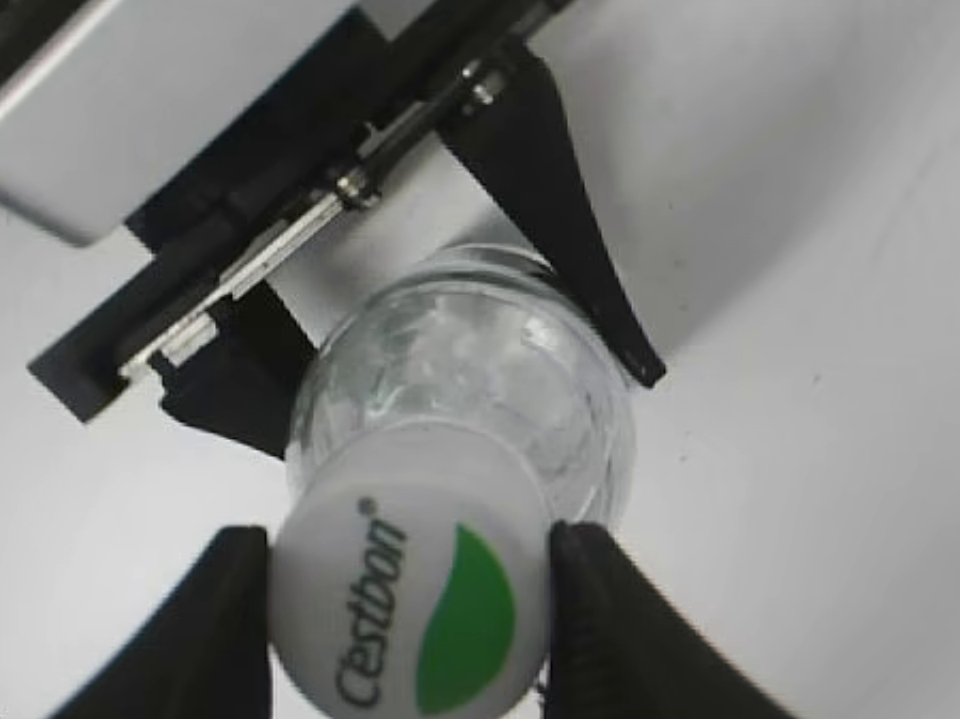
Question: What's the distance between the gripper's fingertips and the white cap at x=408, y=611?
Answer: 2.1 centimetres

